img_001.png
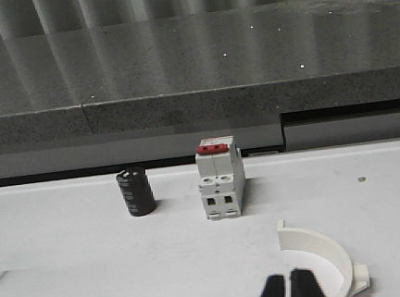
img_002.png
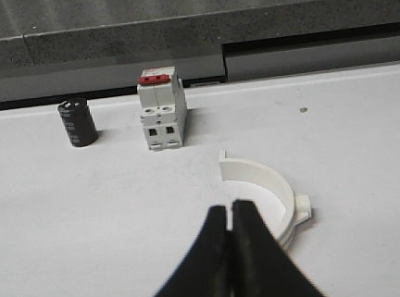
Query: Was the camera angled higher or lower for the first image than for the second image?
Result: higher
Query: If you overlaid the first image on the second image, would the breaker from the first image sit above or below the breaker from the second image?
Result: below
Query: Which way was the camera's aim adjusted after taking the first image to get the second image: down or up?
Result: down
